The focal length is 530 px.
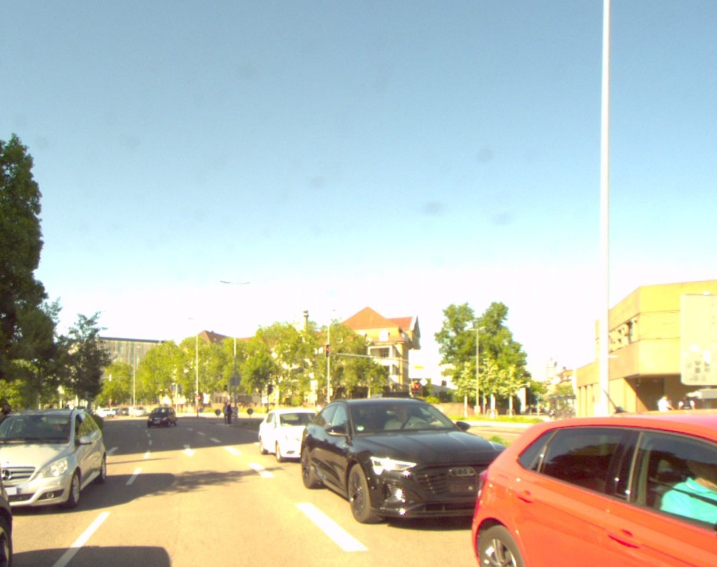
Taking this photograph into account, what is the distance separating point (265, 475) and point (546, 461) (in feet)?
29.9

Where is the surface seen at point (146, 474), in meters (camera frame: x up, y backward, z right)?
(-4.61, -11.91, -5.27)

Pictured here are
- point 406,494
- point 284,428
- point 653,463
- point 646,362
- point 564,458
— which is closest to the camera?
point 653,463

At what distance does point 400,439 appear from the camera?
753 cm

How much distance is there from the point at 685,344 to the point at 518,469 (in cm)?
829

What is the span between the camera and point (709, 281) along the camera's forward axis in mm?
32906

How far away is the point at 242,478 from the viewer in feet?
36.5

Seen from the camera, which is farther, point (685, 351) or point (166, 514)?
point (685, 351)

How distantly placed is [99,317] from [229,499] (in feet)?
78.5

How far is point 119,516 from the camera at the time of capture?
708cm

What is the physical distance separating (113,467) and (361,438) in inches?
365

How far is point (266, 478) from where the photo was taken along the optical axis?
1130 centimetres

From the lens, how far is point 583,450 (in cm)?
359

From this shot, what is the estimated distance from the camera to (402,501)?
5.98 meters

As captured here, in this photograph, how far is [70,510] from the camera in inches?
265

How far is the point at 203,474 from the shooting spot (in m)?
11.8

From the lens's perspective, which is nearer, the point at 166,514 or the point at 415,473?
the point at 415,473

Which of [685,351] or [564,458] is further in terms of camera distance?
[685,351]

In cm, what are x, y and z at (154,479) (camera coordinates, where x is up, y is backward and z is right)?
(-433, -1084, -460)

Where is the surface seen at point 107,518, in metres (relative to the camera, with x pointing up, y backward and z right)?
(-3.43, -6.86, -3.73)

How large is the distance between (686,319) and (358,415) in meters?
6.43

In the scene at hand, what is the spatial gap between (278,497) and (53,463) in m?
4.00

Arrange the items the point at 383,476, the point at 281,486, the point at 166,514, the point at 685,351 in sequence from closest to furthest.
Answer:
the point at 383,476 → the point at 166,514 → the point at 281,486 → the point at 685,351
